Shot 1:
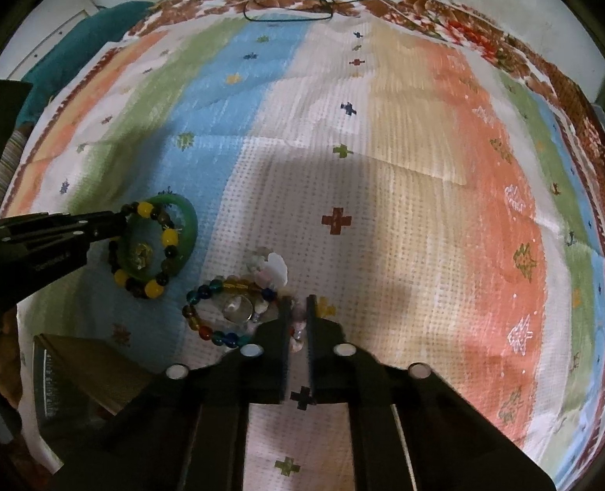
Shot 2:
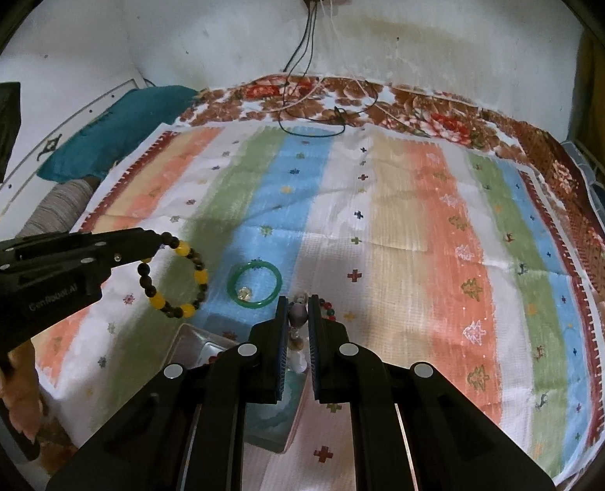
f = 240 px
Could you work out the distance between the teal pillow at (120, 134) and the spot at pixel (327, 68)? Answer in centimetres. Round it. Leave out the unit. 78
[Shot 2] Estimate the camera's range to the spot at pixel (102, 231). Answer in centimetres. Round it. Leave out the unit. 41
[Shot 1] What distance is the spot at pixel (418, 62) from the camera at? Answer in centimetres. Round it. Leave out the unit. 25
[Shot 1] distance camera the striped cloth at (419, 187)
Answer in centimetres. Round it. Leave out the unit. 17
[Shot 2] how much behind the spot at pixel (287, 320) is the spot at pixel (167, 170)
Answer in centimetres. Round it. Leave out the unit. 43
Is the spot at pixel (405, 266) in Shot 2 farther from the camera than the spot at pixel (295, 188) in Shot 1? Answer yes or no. yes
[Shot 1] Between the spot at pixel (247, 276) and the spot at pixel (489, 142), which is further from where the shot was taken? spot at pixel (489, 142)
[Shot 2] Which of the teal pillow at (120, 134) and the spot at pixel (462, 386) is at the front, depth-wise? spot at pixel (462, 386)
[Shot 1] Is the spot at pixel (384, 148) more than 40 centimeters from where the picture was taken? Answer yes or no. no
